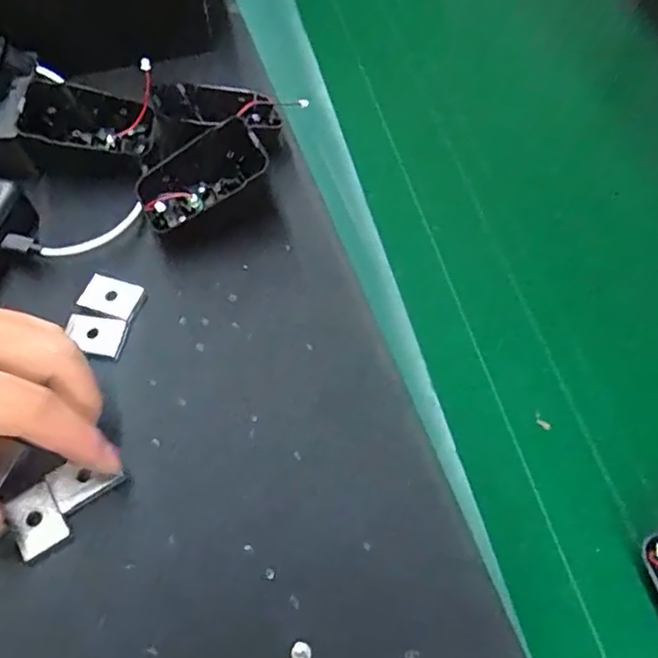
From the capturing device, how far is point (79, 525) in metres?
0.253

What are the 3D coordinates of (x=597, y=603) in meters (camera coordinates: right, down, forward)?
(0.116, 0.118, 0.259)

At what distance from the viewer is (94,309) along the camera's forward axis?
0.302 metres

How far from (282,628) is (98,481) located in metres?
0.099

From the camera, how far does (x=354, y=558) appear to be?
0.248m

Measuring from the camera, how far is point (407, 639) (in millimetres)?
233

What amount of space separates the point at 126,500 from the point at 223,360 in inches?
3.02

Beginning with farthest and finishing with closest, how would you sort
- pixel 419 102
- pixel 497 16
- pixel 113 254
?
1. pixel 419 102
2. pixel 497 16
3. pixel 113 254

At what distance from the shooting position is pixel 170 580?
9.64 inches

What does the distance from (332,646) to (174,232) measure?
0.692ft

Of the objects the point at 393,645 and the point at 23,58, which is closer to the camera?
the point at 393,645

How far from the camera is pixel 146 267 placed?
1.037 feet

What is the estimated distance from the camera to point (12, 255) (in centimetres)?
30.9

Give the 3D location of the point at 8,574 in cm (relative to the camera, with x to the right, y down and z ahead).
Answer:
(-12.9, 9.9, 24.4)

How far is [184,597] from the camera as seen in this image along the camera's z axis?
24.1 centimetres

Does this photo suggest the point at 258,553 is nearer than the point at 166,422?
Yes

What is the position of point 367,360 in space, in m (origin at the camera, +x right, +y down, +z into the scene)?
(0.019, 0.015, 0.291)

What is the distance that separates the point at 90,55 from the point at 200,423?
9.18 inches

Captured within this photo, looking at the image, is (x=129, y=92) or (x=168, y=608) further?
(x=129, y=92)

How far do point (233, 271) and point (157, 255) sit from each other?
41 mm

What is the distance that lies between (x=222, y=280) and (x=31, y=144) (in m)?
0.132

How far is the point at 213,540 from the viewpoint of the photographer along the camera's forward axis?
0.252 m

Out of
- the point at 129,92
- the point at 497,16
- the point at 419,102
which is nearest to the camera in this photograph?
the point at 129,92
